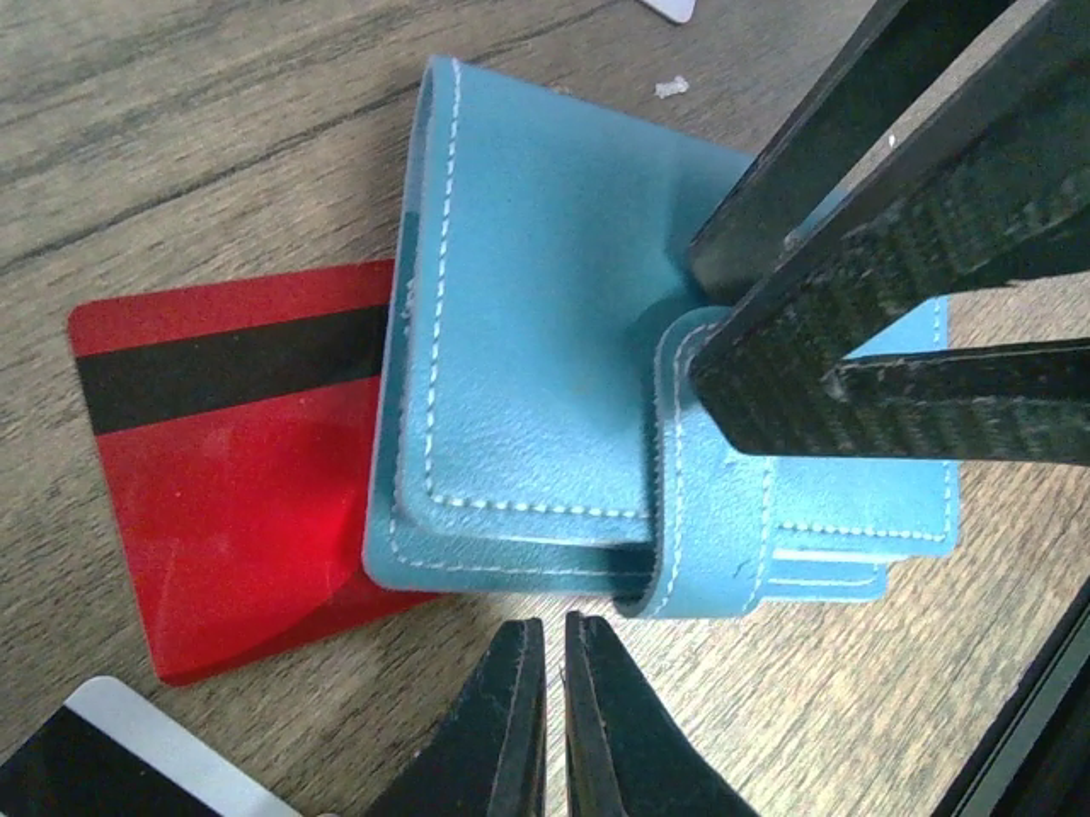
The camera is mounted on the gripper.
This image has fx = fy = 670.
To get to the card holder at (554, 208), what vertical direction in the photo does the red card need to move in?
Up
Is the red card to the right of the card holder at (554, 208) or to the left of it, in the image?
Left
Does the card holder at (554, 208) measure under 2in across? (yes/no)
Yes
